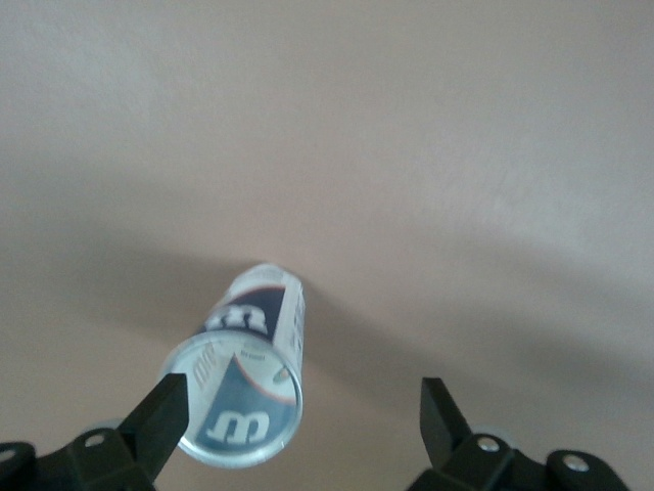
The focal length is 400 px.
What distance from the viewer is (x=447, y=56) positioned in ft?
1.243

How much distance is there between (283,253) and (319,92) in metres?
0.161

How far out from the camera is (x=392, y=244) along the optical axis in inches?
16.00

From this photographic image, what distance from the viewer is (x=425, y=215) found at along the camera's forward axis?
403 millimetres

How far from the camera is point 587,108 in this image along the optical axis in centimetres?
39.2

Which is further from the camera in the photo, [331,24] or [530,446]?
[530,446]

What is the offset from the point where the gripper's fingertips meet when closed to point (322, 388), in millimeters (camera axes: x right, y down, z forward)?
(2, 87, 264)

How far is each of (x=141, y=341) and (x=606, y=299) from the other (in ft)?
1.635

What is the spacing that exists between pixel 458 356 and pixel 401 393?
0.074 meters

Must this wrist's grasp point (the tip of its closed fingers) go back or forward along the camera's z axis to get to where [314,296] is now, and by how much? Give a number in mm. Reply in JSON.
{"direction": "forward", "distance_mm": 247}

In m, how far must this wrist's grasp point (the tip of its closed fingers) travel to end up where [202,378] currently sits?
0.118

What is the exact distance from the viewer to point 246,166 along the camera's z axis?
388 millimetres

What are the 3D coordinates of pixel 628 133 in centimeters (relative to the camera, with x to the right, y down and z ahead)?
(30.2, -11.8, 39.7)

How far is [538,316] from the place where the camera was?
425 millimetres

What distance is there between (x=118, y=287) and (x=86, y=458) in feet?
1.123

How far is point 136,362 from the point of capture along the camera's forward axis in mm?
415

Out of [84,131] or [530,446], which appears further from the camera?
[530,446]

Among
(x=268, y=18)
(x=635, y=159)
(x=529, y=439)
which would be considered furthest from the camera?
(x=529, y=439)

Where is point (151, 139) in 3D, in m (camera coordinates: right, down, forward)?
(-0.172, -0.107, 0.381)

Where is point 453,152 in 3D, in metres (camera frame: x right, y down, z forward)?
(0.123, -0.097, 0.394)

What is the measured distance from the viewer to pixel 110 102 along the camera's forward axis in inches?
14.72

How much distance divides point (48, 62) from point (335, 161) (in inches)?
11.13

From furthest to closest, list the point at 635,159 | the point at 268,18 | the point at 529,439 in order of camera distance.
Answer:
the point at 529,439, the point at 635,159, the point at 268,18

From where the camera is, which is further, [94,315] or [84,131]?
[94,315]

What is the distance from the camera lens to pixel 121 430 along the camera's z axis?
0.117 meters

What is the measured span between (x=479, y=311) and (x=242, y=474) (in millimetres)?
318

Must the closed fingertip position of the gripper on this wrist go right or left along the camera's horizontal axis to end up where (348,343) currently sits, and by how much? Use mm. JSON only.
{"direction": "right", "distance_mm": 30}
